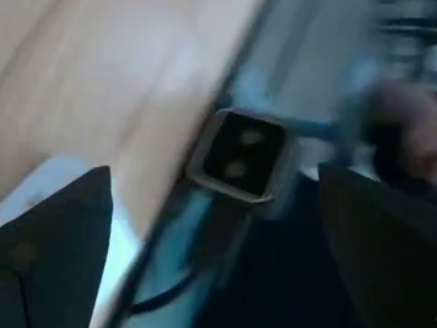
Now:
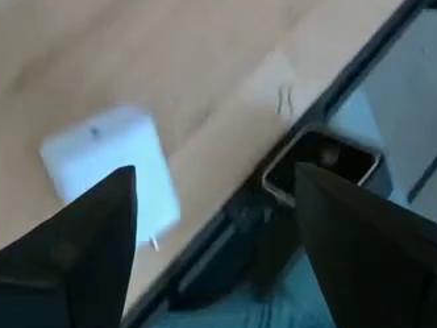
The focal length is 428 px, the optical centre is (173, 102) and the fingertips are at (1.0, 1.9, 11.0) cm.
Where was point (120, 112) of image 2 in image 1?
[50, 165]
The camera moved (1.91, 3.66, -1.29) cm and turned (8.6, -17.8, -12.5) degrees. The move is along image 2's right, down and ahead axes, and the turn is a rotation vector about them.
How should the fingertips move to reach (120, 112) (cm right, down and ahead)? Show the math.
Match in image 1: (50, 165)
Lens distortion: small
With the camera's turn undone = (50, 165) rotated by (-8.6, 17.8, 12.5) degrees = (166, 215)
Disparity in y = 215 - 112 = 103 px
Pixels from centre = 215 - 102 = 113 px
Depth = (focal length * move down - pixels from centre * move ahead) / disparity = (428 * 3.66 - 113 * (-1.29)) / 103 = (1566.48 - (-145.77)) / 103 = 1712.25 / 103 = 16.6 cm
Right of the camera = (x - centre x) * depth / focal length = (120 - 173) * 16.6 / 428 = -2.1 cm
Down from the camera = (y - centre y) * depth / focal length = (112 - 102) * 16.6 / 428 = 0.4 cm
From the fingertips = (right, down, depth) - fingertips = (-2.1, 0.4, 16.6) - (1.0, 1.9, 11.0) = (-3.1, -1.5, 5.6) cm
Would the fingertips close on that exact spot? no
